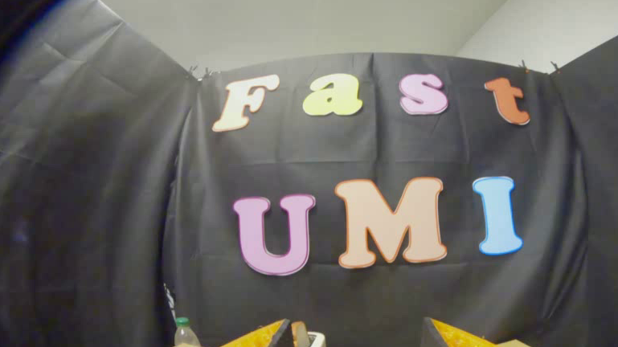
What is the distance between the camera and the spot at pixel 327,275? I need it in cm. ~74.6 centimetres
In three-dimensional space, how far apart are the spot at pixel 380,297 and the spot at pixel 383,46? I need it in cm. ~231.2 centimetres
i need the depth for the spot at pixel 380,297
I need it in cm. ~68.3 centimetres
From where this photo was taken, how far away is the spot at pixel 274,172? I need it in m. ~0.913 metres
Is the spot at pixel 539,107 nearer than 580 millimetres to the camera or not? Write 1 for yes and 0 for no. 0
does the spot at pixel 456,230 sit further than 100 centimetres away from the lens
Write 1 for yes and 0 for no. 0
